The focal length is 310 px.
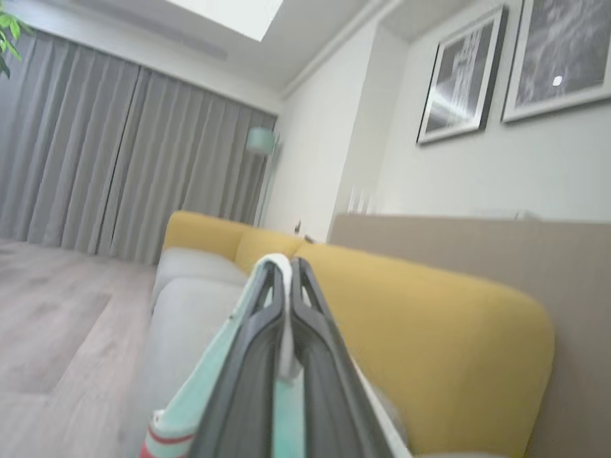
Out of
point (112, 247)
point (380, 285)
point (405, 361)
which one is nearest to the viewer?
point (405, 361)

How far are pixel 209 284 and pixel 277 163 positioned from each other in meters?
2.14

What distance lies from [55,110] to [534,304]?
3.81 metres

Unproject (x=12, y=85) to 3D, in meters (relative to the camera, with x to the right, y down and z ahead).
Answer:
(-2.692, -1.333, 2.640)

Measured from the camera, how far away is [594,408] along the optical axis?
0.68 m

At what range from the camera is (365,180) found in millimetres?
2036

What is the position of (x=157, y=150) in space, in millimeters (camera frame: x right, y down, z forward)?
(-1544, -825, 3185)

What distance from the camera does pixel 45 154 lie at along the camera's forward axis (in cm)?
277.8

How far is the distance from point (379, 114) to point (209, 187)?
2078 millimetres

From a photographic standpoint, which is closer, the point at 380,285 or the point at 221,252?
the point at 380,285

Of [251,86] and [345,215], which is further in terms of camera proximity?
[251,86]

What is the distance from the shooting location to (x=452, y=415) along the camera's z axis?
670mm

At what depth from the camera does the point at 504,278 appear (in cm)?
95.0

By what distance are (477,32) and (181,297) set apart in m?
1.83

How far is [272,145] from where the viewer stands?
3114mm

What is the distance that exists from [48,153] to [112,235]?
0.95 m

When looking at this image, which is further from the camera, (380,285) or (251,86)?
(251,86)

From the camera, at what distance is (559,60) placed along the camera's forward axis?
1.20 metres

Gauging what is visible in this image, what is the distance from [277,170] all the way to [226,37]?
1.28m

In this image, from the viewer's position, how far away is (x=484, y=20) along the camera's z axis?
61.05 inches

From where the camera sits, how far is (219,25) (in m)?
2.70

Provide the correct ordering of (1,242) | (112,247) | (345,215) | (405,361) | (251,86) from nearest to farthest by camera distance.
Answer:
(405,361), (345,215), (1,242), (112,247), (251,86)

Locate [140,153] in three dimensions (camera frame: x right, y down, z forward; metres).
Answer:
(-1.693, -0.781, 3.125)
